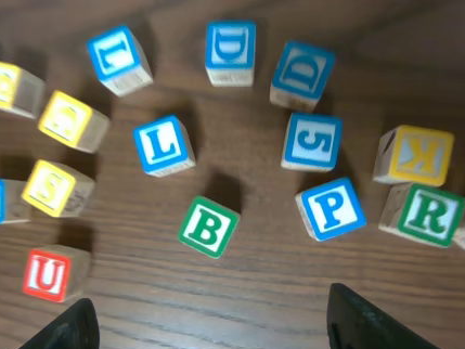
Question: Would you mind estimating how wide the yellow cube at <59, 189> is in centimetres?
Answer: 4.0 cm.

Question: Of the two, the yellow cube at <59, 189> and the yellow-faced cube at <415, 147>, which is closest to the camera?
Answer: The yellow-faced cube.

Question: Length of the straight line joining the yellow cube at <59, 189> and the yellow-faced cube at <415, 147> in centimetres?
Answer: 22.1 cm.

